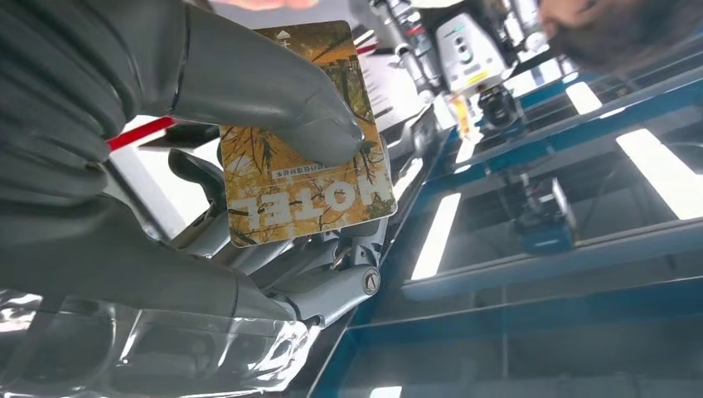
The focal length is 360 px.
The range from the camera to the surface at (x=419, y=39) is 6.6 ft.
The camera is separated from the surface at (x=475, y=67) by 6.2 ft.
The camera sees the surface at (x=472, y=41) at a depth of 6.0 ft.
